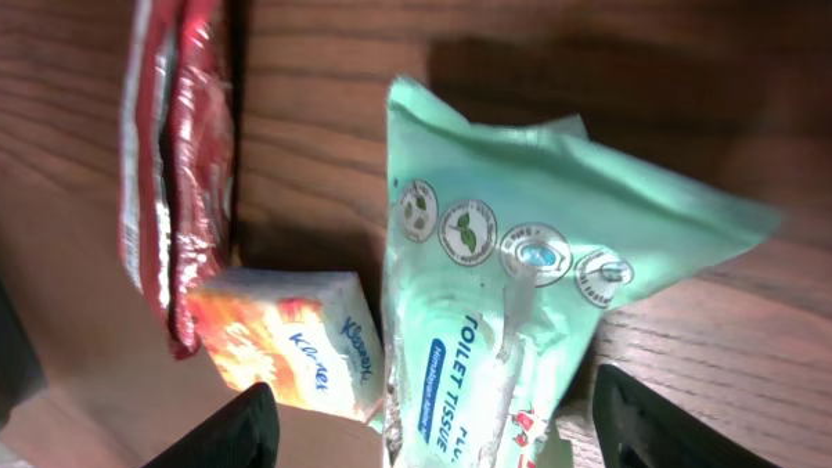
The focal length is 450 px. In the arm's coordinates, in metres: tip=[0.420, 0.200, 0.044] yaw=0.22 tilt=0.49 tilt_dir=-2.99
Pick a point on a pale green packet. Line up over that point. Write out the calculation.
Pale green packet: pixel (547, 229)
Where the gripper would land: (452, 371)
Offset right in the picture ~ 0.016 m
Offset up in the picture ~ 0.036 m
Picture right, in the arm's axes = (cos(yaw), sin(yaw)) = (cos(0.22), sin(0.22)) = (0.976, 0.218)
Picture up, in the arm's axes = (-sin(yaw), cos(yaw)) = (-0.218, 0.976)
Move = offset right * picture right + offset up * picture up = 0.016 * (0.976, 0.218) + 0.036 * (-0.218, 0.976) = (0.008, 0.039) m
New position = tip + move = (0.420, 0.200) + (0.008, 0.039) = (0.428, 0.239) m
Length of the move = sqrt(0.008**2 + 0.039**2) = 0.040 m
Already lined up (within 0.02 m)? 0.040 >= 0.02, so no
